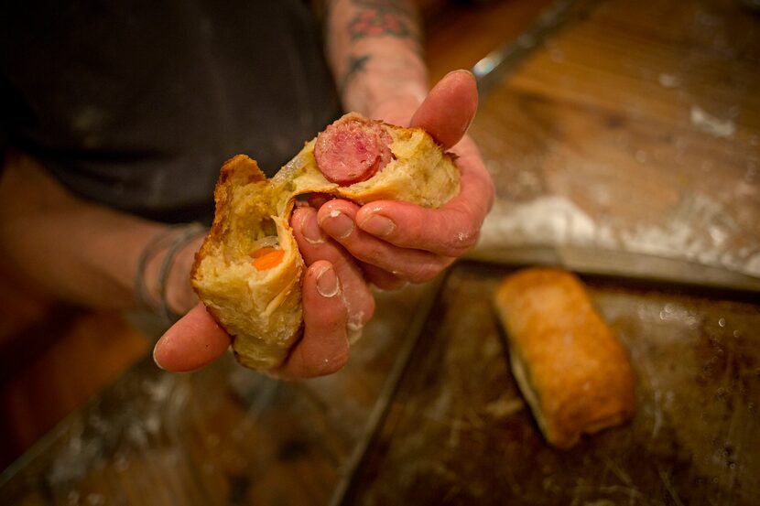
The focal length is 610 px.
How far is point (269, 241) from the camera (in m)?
0.285
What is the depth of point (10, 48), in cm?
37.1
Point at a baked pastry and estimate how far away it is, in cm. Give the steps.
Position in the image: (265, 234)
Edges: (208, 309), (417, 128)
Size in pixels = √((417 - 208)² + (309 - 128)²) = 276 px
Physical size ≈ 12.4 cm
Depth = focal length · physical size / size in pixels = 610 · 12.4 / 276 = 27.4 cm
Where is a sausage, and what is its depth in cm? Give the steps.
Position in the image: (352, 149)
Edges: (317, 164), (390, 135)
Size in pixels = √((390 - 317)² + (164 - 135)²) = 79 px
Physical size ≈ 3.5 cm
Depth = focal length · physical size / size in pixels = 610 · 3.5 / 79 = 27.0 cm
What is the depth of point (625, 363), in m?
0.336
